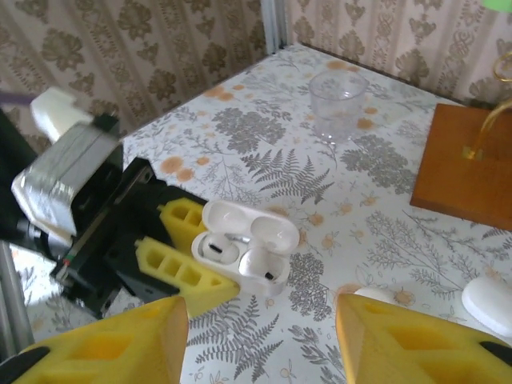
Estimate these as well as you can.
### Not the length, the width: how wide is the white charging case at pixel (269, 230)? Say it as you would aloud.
Six centimetres

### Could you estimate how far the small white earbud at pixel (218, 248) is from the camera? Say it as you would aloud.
Eighteen centimetres

